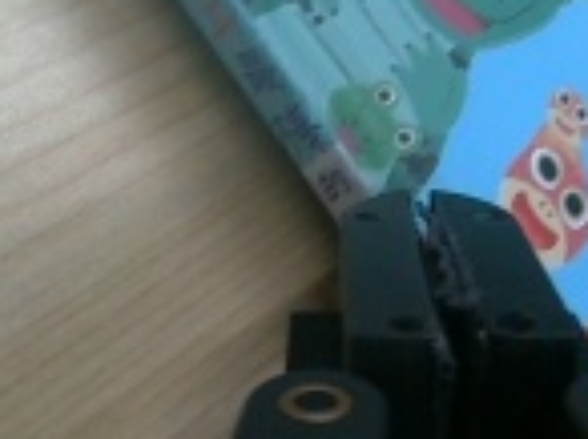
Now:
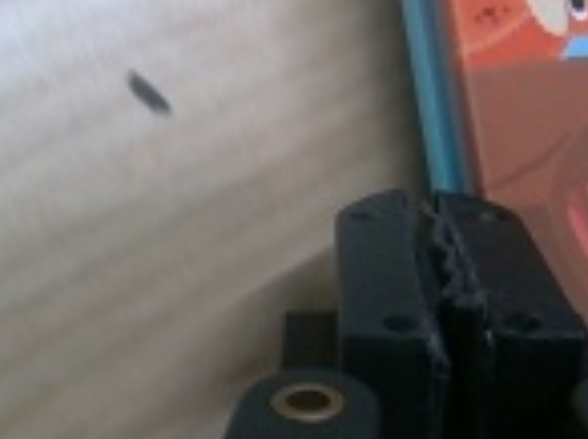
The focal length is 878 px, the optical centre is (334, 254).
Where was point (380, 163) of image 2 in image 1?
[149, 150]
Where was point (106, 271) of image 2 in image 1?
out of view
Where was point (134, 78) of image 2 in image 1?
out of view
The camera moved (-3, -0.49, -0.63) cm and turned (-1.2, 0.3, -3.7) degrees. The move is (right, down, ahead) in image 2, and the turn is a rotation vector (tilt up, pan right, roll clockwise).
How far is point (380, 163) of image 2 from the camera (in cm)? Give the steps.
In image 1: (149, 150)
Lens distortion: small
With the camera's turn undone = (149, 150) rotated by (1.2, -0.3, 3.7) degrees = (151, 119)
Parallax in x = 151 - 380 = -229 px
Pixels from centre = 151 - 334 = -183 px
Depth = (focal length * move right - pixels from centre * move ahead) / parallax = (878 * (-3) - (-183) * (-0.63)) / (-229) = (-2634 - 115.29) / (-229) = -2749.29 / (-229) = 12.0 cm
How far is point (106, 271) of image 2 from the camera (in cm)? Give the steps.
In image 1: out of view, so can't triangulate
Depth by eye ~ 9.9 cm
